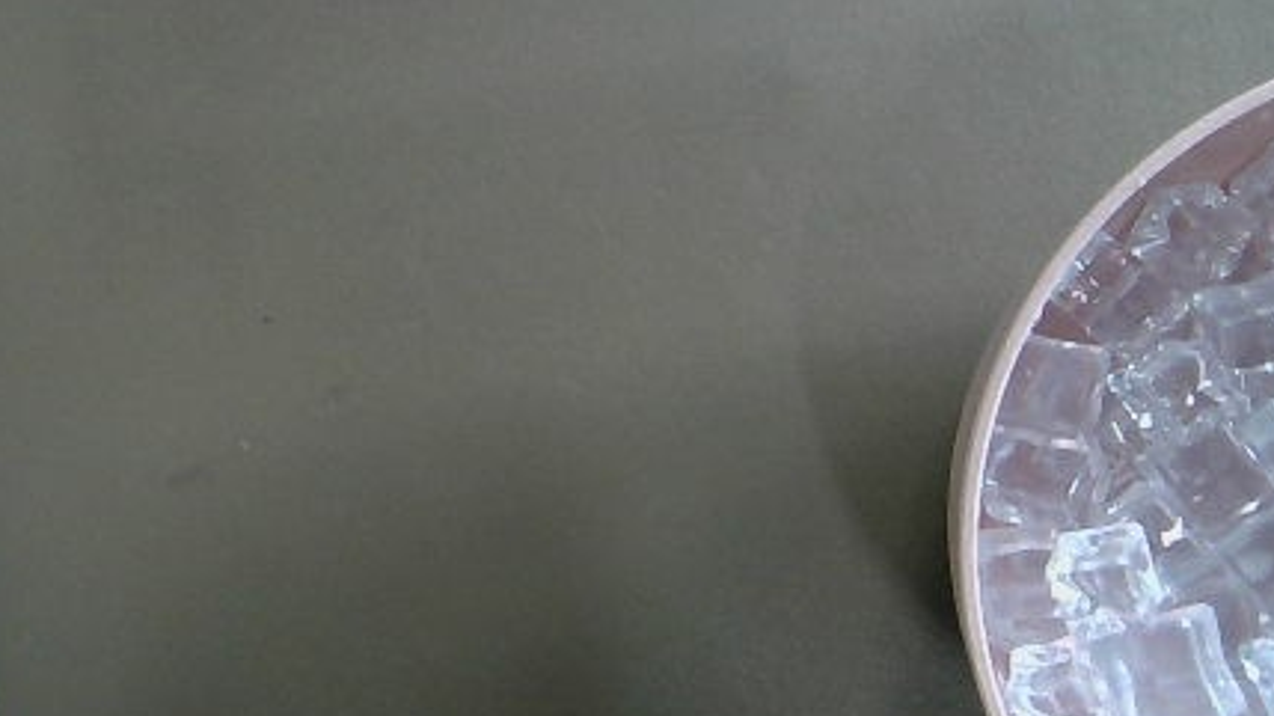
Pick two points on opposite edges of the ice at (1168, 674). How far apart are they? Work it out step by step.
Actual span ≈ 2.7 cm
Opposite edges: (1104, 684), (1227, 665)
Span in the image = √((1227 − 1104)² + (684 − 665)²) = 124 px
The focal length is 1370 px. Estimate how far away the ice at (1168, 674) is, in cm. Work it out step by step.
Depth = focal length × actual span ÷ span in the image = 1370 × 2.7 ÷ 124 = 29.8 cm
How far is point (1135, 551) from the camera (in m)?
0.301
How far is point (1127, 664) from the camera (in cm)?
30.0
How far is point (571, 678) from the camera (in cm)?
37.2
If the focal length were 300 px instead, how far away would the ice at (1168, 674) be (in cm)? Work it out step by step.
Depth = focal length × actual span ÷ span in the image = 300 × 2.7 ÷ 124 = 6.5 cm
